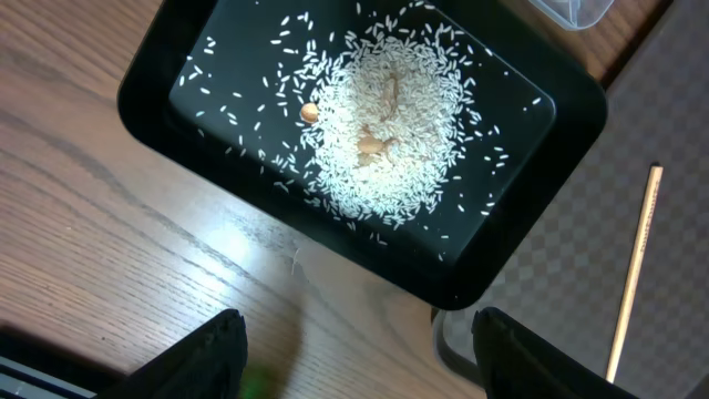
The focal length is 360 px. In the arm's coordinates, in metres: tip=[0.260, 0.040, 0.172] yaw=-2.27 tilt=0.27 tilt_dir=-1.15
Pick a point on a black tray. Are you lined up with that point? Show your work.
Black tray: pixel (552, 128)
Spot straight below the gripper: (326, 193)
Gap right in the image ≈ 0.174 m
Gap up in the image ≈ 0.051 m
Image right, in the arm's axes = (cos(yaw), sin(yaw)) = (cos(-2.27), sin(-2.27)) = (-0.644, -0.765)
Image up, in the arm's axes = (-sin(yaw), cos(yaw)) = (0.765, -0.644)
Move = gap right × image right + gap up × image up = 0.174 × (-0.644, -0.765) + 0.051 × (0.765, -0.644) = (-0.073, -0.166) m
New position = tip + move = (0.260, 0.040) + (-0.073, -0.166) = (0.187, -0.126) m
Length of the move = √((-0.073)² + (-0.166)²) = 0.181 m
Lined up (within 0.02 m)? 0.181 ≥ 0.02, so no
